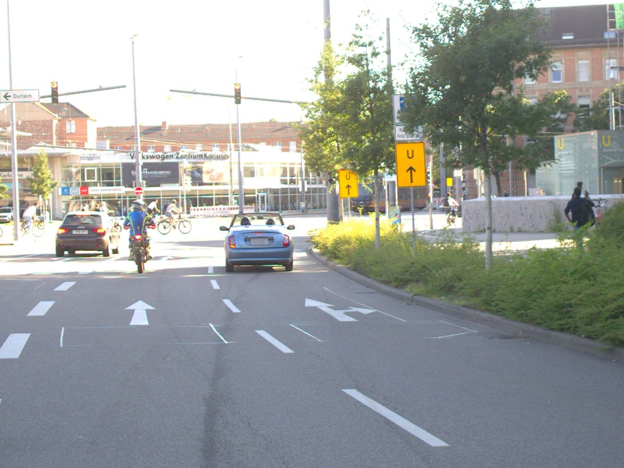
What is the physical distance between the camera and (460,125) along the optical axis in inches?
820

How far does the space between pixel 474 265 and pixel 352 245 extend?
12.8 metres

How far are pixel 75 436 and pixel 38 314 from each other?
442 inches

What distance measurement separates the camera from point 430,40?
2032cm

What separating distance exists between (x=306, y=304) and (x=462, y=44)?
486 cm

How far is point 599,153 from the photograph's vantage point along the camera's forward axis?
204 ft

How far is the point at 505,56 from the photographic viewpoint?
19601mm

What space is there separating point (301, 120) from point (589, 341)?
1220 inches

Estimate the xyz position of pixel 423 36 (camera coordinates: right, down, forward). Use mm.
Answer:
(1655, -2918, 20203)

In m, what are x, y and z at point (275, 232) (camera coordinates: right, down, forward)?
(-0.85, -0.03, 31.96)

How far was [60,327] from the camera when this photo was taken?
58.9 feet

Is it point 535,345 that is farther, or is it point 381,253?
point 381,253

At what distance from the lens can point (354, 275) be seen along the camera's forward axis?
3043 cm

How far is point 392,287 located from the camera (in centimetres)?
2536

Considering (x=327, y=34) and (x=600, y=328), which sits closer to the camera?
(x=600, y=328)

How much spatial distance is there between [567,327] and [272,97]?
37399 mm

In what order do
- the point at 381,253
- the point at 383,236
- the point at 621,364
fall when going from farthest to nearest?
the point at 383,236 > the point at 381,253 > the point at 621,364

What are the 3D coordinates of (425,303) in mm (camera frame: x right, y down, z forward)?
(1841, 1130, 22061)

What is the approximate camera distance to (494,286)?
63.2 ft

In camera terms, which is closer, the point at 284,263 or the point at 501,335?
the point at 501,335

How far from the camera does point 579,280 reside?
14735 millimetres

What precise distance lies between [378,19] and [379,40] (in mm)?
551

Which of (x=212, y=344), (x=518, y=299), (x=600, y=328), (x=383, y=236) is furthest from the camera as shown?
(x=383, y=236)
